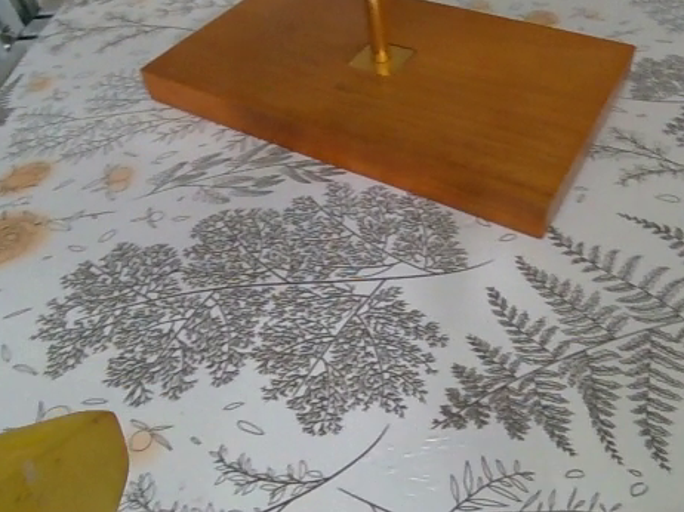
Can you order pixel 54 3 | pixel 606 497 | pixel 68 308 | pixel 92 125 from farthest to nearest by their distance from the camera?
pixel 54 3 > pixel 92 125 > pixel 68 308 > pixel 606 497

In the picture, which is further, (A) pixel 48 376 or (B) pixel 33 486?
(A) pixel 48 376

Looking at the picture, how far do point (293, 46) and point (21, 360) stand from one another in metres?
0.18

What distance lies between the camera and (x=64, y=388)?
0.658 feet

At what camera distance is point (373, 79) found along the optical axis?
0.866 ft

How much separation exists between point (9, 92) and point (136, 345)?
0.20 metres

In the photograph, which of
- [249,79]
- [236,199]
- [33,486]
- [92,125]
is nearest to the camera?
[33,486]

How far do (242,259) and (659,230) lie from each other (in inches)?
6.25

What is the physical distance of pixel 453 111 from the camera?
0.792ft

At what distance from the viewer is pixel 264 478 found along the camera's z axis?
6.74 inches

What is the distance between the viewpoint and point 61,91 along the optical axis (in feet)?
1.06

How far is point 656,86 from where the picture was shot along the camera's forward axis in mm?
261

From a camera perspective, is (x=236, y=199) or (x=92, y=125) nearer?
(x=236, y=199)

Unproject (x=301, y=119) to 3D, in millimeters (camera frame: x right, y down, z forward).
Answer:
(-18, -60, 253)

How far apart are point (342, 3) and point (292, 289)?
0.18 metres

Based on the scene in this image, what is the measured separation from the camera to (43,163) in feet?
0.92

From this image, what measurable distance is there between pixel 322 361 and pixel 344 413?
0.065 feet

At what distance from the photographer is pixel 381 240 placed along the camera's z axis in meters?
0.22

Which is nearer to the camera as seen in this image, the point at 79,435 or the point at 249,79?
the point at 79,435

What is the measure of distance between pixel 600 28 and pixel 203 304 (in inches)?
9.96

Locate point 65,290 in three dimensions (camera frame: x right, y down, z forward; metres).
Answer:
(-0.103, 0.013, 0.228)

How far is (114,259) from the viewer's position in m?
0.23

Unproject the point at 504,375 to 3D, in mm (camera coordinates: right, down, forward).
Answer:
(51, 37, 179)
